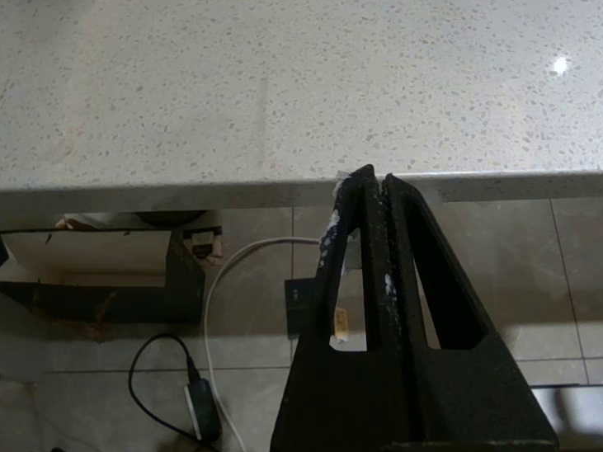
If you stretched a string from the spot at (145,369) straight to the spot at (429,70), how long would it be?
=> 99.8 cm
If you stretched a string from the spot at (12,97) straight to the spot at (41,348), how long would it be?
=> 93.8 cm
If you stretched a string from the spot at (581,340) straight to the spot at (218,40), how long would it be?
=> 106.4 cm
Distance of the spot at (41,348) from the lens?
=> 117.5 cm
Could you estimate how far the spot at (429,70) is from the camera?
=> 36.7 cm
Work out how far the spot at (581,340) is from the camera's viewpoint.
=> 112.9 cm
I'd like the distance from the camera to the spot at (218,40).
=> 38.6 cm
